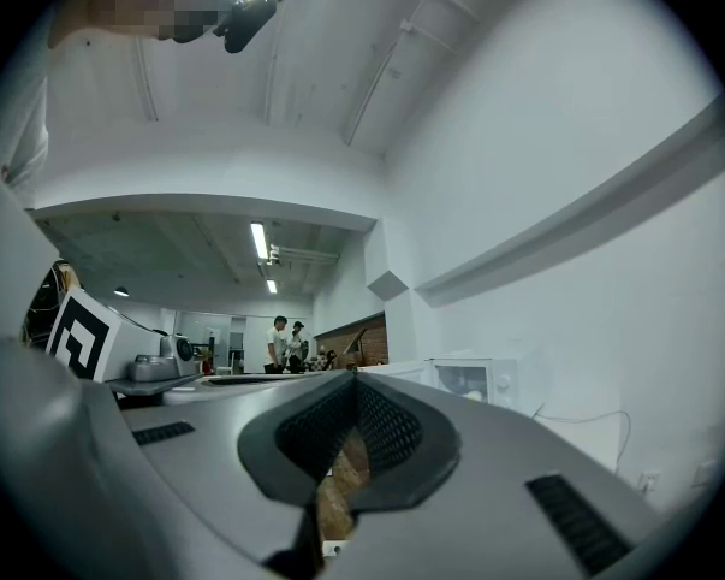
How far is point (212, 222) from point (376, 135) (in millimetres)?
3515

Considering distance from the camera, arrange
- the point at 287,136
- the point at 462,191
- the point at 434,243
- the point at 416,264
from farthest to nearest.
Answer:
the point at 287,136 → the point at 416,264 → the point at 434,243 → the point at 462,191

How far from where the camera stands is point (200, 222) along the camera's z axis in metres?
2.850

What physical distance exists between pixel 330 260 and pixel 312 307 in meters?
3.208

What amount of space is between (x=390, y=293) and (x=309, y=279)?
4.324 meters

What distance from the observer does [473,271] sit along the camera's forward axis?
1013mm

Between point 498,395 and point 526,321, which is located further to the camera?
point 526,321

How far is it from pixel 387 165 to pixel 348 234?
1.588 m

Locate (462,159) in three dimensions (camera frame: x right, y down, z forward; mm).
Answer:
(611, -793, 877)

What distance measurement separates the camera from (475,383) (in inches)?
33.04

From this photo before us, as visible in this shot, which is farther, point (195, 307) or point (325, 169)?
point (195, 307)

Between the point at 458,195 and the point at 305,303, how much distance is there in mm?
6174

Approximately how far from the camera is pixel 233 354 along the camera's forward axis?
5358 mm

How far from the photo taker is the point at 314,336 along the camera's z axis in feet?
18.701

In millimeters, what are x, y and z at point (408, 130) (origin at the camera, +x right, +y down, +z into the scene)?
(451, -1559, 1399)

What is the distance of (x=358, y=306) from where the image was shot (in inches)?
98.57

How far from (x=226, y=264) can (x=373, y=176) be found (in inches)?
199.50

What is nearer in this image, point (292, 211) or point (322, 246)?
point (292, 211)

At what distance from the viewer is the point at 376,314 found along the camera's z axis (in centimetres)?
205.3

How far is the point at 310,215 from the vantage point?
1429 mm

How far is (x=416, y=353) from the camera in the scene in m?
1.181

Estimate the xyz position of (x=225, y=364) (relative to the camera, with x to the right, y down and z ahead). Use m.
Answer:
(-4.712, 2.577, 5.140)

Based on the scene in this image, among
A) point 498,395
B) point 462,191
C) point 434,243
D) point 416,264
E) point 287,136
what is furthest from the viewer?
point 287,136
